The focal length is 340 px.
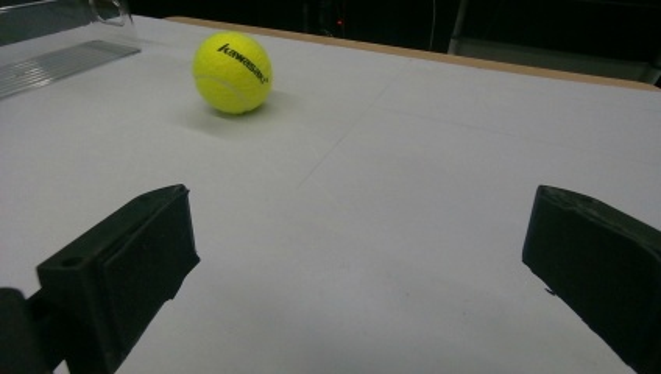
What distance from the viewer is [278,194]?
0.22 m

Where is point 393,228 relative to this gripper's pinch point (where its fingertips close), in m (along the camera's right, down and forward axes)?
(0.028, 0.017, 0.083)

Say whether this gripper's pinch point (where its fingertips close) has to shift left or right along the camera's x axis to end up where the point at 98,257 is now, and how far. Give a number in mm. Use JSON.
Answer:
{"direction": "left", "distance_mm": 48}

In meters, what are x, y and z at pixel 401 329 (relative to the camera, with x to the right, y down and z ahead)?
(0.031, 0.063, 0.148)

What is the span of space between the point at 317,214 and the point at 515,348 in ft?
0.39

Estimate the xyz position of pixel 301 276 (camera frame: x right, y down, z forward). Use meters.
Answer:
(-0.014, 0.045, 0.169)

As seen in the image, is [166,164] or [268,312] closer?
[268,312]

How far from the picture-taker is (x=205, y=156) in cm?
25.0

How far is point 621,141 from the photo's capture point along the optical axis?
275mm

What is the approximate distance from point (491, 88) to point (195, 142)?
11.60 inches

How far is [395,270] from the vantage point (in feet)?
0.57

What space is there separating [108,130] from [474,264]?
0.29m

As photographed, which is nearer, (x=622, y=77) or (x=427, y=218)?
(x=427, y=218)

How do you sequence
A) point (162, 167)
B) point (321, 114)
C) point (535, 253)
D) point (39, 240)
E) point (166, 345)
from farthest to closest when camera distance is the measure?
point (321, 114) > point (162, 167) > point (39, 240) > point (166, 345) > point (535, 253)

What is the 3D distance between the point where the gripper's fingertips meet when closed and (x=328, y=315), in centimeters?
6.7

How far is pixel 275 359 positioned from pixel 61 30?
0.41 metres

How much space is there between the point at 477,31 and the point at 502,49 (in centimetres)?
12.7

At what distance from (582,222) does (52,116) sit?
382 millimetres

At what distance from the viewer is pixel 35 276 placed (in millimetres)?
165

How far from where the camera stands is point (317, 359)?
138mm

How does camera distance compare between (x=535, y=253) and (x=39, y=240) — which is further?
(x=39, y=240)

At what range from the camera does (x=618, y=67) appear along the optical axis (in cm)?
126.4

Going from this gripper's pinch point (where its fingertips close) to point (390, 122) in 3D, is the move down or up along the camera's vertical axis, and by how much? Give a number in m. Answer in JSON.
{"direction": "up", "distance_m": 0.062}

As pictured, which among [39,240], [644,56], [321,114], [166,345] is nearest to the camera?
[166,345]

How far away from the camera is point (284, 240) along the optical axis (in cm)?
18.7

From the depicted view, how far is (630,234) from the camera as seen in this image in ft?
0.21

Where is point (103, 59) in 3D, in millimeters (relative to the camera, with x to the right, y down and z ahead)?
(-269, -151, 399)
